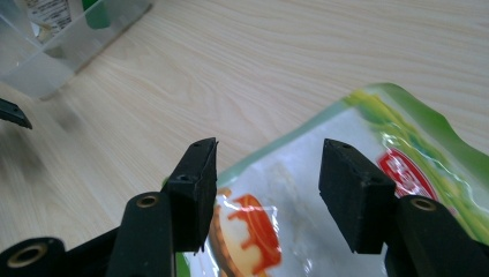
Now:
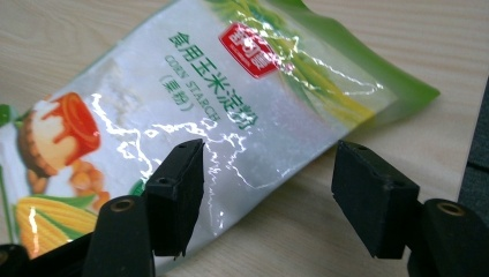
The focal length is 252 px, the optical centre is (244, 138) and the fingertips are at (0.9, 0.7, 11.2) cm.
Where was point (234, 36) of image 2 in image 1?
[392, 162]
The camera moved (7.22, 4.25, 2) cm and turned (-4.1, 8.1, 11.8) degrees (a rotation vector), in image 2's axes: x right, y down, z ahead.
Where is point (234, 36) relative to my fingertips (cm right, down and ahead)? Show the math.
In image 1: (392, 162)
Lens distortion: small
Without the rotation = (392, 162) rotated by (4.1, -8.1, -11.8) degrees = (348, 118)
Shift in x = 348 − 234 = 114 px
Pixels from centre = 348 − 244 = 104 px
Depth = (focal length × move right − pixels from centre × move ahead) / shift = (252 × 7.22 − 104 × 2) / 114 = (1819.44 − 208) / 114 = 1611.44 / 114 = 14.1 cm
Right of the camera = (x − centre x) × depth / focal length = (234 − 244) × 14.1 / 252 = -0.6 cm
Down from the camera = (y − centre y) × depth / focal length = (36 − 138) × 14.1 / 252 = -5.7 cm
From the fingertips = (right, down, depth) − fingertips = (-0.6, -5.7, 14.1) − (0.9, 0.7, 11.2) = (-1.5, -6.4, 2.9) cm
If I closed now, would that point be between the fingertips? no
